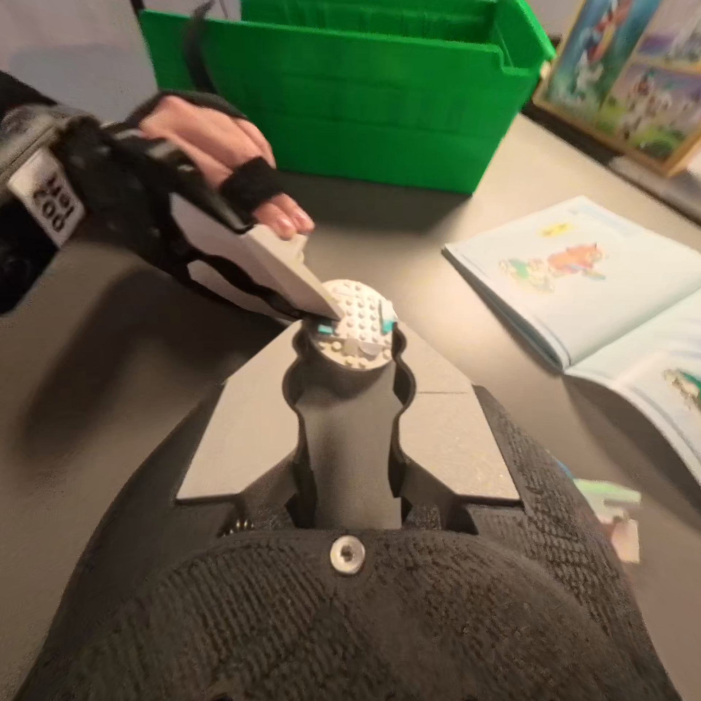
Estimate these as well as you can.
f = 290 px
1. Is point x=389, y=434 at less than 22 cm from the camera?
Yes.
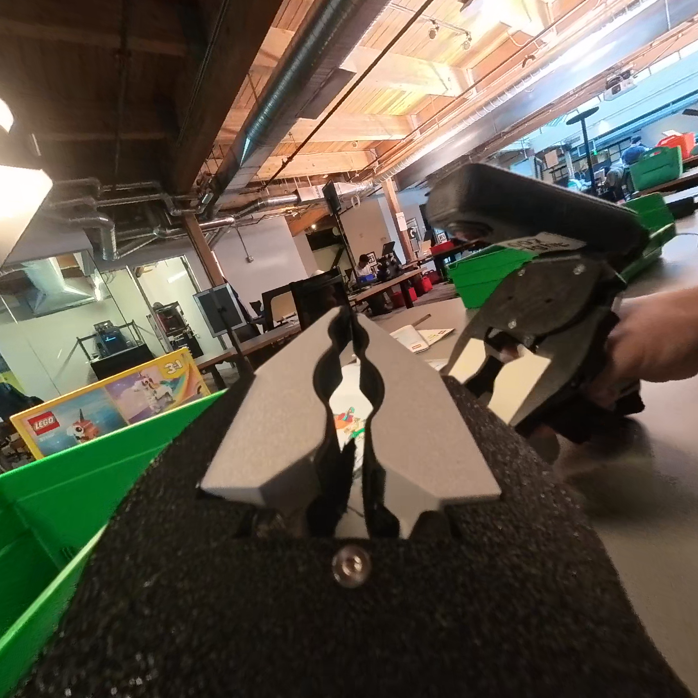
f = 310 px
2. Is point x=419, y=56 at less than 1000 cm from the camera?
Yes.
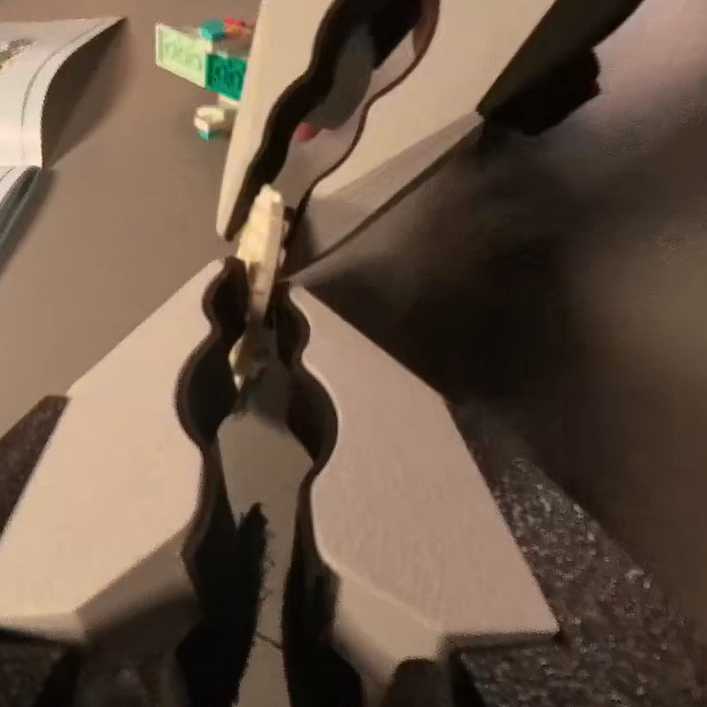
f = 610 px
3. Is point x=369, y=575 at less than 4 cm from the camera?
No.
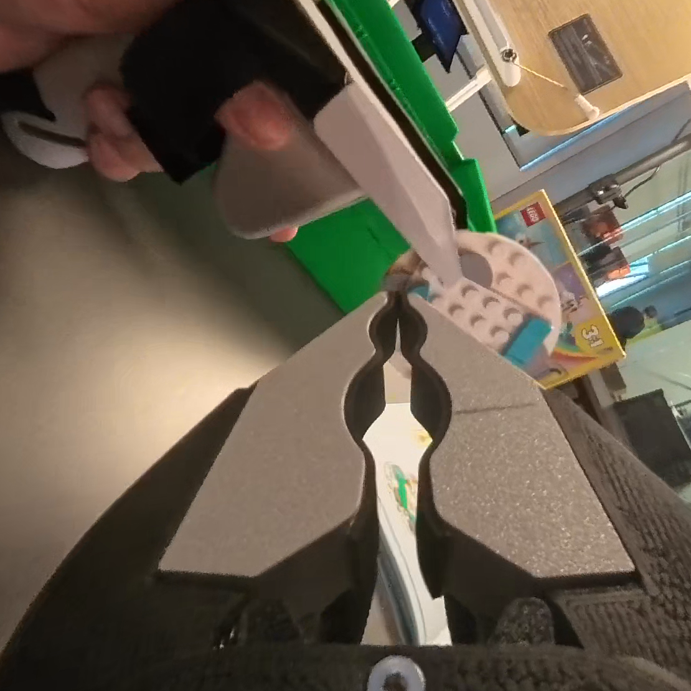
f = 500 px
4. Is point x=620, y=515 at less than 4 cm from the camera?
No.
